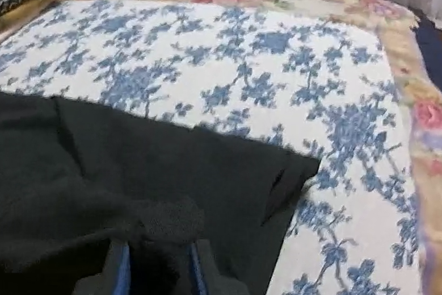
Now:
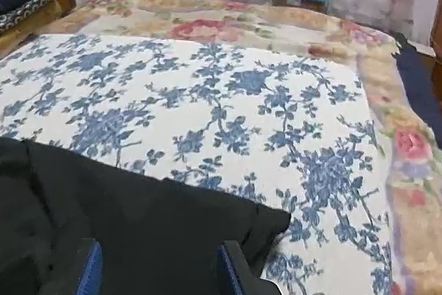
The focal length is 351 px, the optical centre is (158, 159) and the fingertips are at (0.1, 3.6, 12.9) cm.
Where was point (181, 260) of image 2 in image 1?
[215, 203]
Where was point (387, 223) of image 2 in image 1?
[411, 177]
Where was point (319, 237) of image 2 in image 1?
[347, 186]
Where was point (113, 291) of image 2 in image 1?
[148, 230]
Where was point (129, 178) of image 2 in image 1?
[160, 128]
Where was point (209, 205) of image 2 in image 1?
[240, 151]
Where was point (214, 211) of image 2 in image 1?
[245, 156]
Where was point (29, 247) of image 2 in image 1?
[60, 195]
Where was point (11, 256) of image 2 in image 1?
[42, 203]
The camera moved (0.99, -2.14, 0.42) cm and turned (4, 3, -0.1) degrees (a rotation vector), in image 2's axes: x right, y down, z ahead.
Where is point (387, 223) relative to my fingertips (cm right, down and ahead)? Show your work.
Same point in image 1: (411, 177)
Lens distortion: too large to triangulate
Depth by eye ≈ 23.7 cm
Right of the camera ≈ 18.6 cm
Down from the camera ≈ 5.1 cm
From the fingertips = (right, down, depth) - fingertips = (18.6, 5.1, 23.7) - (0.1, 3.6, 12.9) = (18.5, 1.5, 10.8) cm
Would the fingertips close on that exact spot? no
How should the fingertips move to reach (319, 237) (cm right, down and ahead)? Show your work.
Same point in image 1: (347, 186)
Lens distortion: too large to triangulate
Depth by eye ≈ 23.9 cm
Right of the camera ≈ 12.1 cm
Down from the camera ≈ 5.8 cm
From the fingertips = (right, down, depth) - fingertips = (12.1, 5.8, 23.9) - (0.1, 3.6, 12.9) = (12.0, 2.2, 11.0) cm
Would the fingertips close on that exact spot? no
